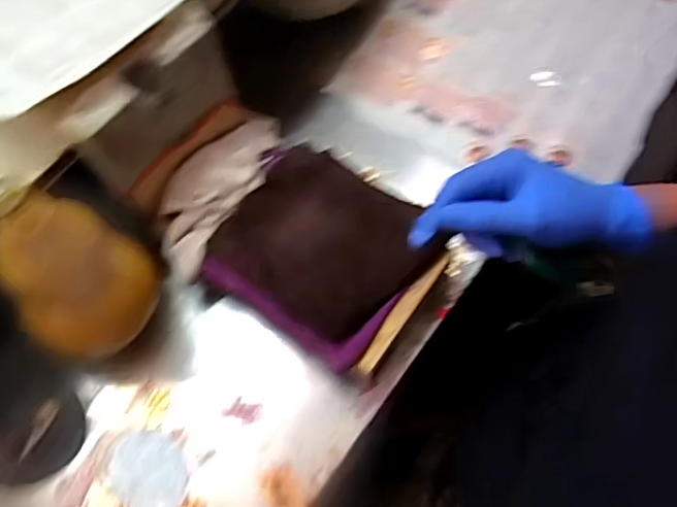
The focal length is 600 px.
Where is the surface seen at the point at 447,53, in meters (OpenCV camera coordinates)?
(0.109, -0.200, 0.598)

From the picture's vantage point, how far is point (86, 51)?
0.462 m

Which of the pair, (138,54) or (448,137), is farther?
(448,137)

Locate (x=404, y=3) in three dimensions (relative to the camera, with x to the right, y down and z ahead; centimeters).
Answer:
(6.8, -26.1, 62.6)

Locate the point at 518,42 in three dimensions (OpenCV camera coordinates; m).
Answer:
(0.178, -0.209, 0.594)

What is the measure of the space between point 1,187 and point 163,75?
0.450ft

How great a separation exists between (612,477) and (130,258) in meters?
0.432

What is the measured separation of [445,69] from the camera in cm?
59.1

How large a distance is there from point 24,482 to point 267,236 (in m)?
0.256

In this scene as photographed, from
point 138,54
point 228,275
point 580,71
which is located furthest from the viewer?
point 580,71

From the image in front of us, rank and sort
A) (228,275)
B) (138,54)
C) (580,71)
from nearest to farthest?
(138,54)
(228,275)
(580,71)

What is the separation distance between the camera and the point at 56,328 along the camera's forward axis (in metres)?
0.426

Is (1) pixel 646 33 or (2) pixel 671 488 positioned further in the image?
(1) pixel 646 33

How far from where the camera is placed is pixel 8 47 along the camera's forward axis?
18.31 inches

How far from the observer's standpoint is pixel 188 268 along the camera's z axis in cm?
48.8

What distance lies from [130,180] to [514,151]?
0.933 ft

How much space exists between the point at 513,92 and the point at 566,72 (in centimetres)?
5.1

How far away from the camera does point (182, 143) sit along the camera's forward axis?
1.599ft

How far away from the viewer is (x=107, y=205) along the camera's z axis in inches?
18.20

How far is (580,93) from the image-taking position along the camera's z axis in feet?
1.814

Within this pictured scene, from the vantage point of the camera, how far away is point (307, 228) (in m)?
0.465

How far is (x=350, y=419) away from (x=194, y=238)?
189 mm

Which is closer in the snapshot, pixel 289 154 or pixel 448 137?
pixel 289 154
